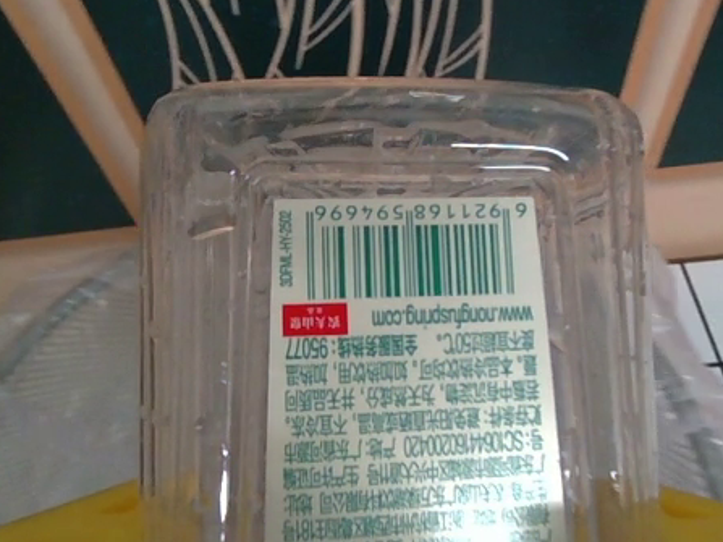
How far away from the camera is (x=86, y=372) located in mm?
240

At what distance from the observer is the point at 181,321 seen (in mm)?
69

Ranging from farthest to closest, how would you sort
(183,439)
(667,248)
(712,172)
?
(667,248) → (712,172) → (183,439)

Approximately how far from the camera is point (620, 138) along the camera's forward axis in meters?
0.070

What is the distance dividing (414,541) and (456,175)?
3.9 centimetres

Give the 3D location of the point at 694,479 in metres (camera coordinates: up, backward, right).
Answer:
(-0.063, -0.188, 0.101)

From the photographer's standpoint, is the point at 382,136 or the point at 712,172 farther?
the point at 712,172

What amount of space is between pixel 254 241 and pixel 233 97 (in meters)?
0.016

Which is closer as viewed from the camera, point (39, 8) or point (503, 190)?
point (503, 190)

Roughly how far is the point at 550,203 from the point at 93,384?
8.49 inches

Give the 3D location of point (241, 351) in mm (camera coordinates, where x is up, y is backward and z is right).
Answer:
(-9, -68, -13)

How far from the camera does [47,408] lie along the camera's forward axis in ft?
0.760

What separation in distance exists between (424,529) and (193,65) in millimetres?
359

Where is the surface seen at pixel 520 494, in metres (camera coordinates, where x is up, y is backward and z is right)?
(-0.023, -0.066, 0.017)

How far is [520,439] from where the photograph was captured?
0.067 metres

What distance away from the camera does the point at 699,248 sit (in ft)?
1.791

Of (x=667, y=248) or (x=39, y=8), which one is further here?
(x=667, y=248)

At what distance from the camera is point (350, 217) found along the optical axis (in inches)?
2.75

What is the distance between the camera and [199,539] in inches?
2.56

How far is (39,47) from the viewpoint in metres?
0.361

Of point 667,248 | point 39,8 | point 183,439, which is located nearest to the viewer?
point 183,439

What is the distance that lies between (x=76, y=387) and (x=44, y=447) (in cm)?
2.3
